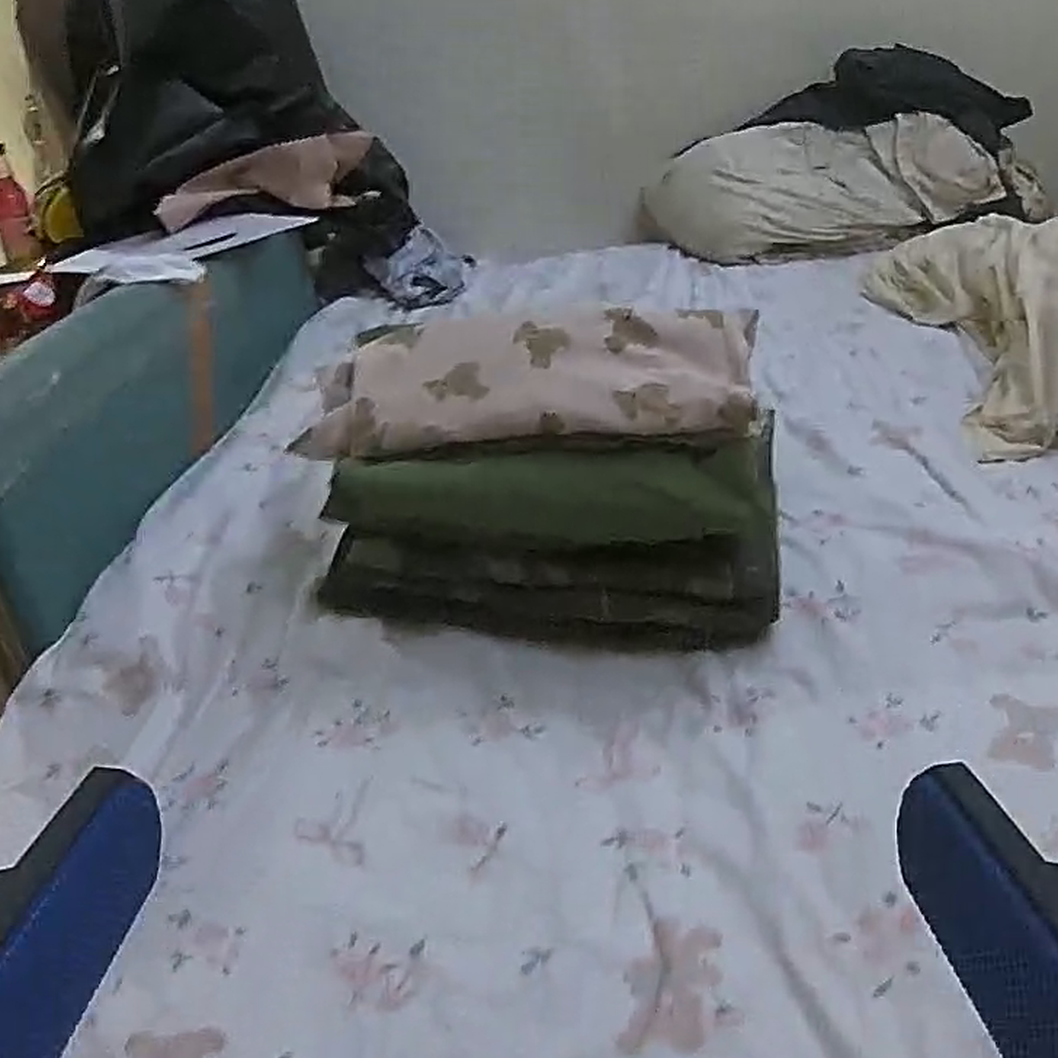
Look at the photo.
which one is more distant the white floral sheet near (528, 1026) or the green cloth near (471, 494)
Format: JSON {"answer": "green cloth"}
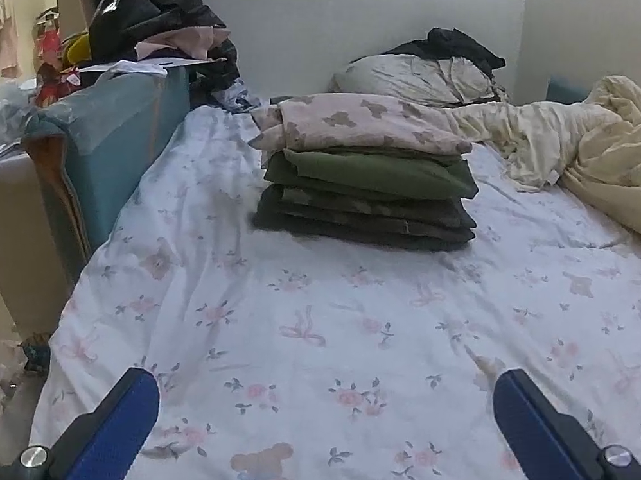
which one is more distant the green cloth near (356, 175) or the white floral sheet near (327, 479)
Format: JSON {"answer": "green cloth"}
